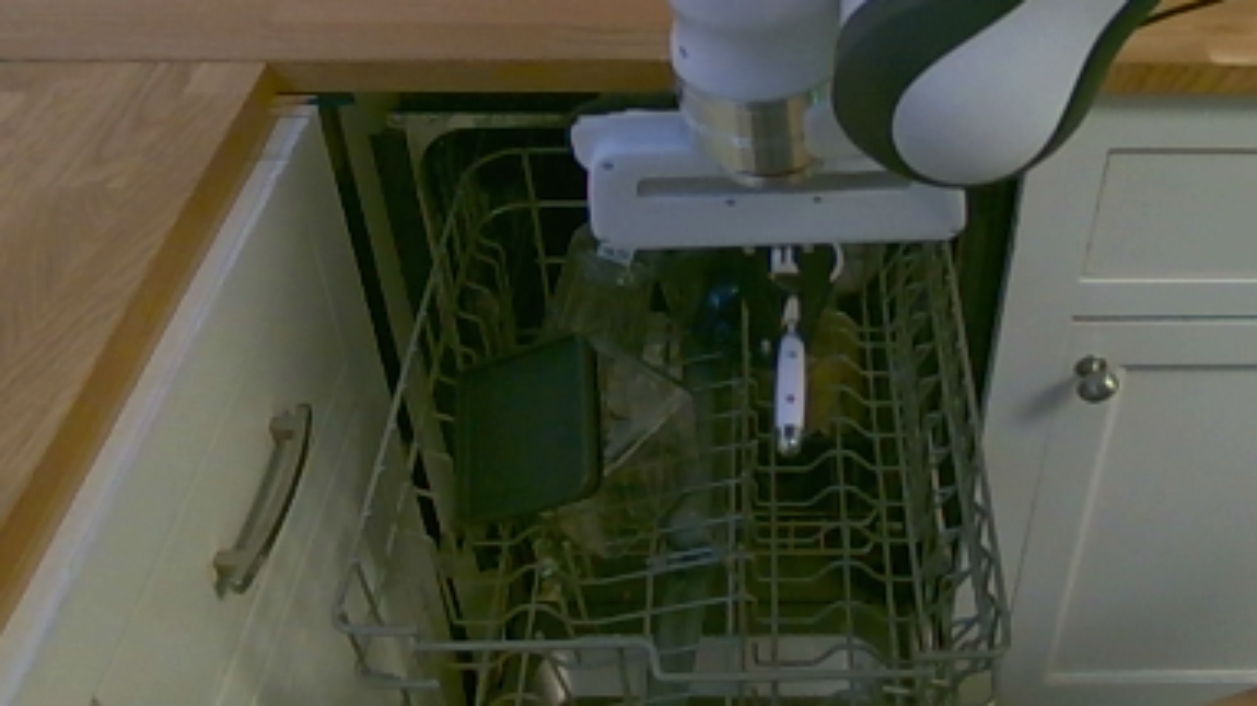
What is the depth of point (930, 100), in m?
0.489
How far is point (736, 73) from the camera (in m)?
0.595
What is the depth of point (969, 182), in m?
0.518
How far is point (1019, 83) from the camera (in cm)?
48.5
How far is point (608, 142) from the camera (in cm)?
66.3
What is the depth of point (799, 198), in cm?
68.0
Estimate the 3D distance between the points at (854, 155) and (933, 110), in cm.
15.4
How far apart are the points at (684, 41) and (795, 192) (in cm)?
11.4
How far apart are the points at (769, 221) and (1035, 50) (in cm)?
24.1
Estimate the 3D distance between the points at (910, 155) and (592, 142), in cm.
21.7
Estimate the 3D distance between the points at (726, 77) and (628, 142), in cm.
8.6
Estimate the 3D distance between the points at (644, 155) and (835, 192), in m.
0.100
